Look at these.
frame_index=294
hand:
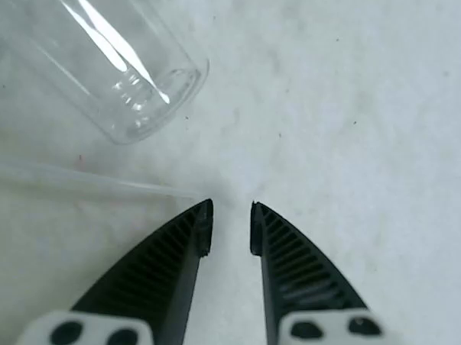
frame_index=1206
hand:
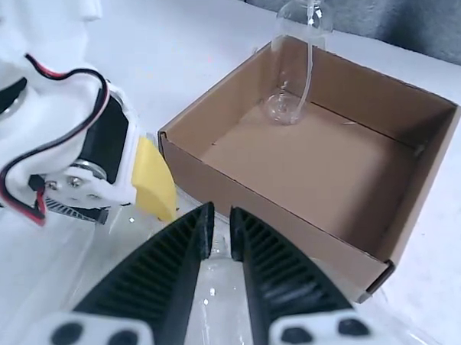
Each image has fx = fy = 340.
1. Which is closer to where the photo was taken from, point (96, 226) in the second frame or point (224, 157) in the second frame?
Point (96, 226) in the second frame is closer to the camera.
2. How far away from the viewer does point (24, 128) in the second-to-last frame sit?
Approximately 0.133m.
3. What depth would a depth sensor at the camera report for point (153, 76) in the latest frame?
0.373m from the camera.
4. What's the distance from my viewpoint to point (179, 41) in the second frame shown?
I'd say 0.418m.
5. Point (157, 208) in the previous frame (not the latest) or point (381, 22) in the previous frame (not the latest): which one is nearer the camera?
It looks like point (157, 208) in the previous frame (not the latest) is nearer.
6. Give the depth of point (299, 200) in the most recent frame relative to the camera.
Maybe 0.270m.
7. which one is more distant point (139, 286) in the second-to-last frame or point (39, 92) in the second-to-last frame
Point (39, 92) in the second-to-last frame is farther.
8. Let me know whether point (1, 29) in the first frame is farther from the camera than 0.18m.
No.
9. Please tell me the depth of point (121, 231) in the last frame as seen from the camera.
The depth is 0.245m.
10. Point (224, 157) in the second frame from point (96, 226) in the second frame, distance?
Approximately 0.116m.
